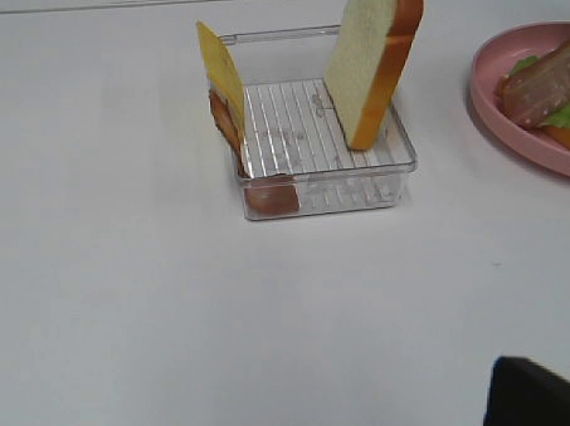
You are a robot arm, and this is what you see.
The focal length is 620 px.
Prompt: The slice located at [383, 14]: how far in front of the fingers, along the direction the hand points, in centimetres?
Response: 39.1 cm more.

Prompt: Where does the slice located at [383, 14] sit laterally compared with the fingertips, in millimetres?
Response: My estimate is 113 mm to the right.

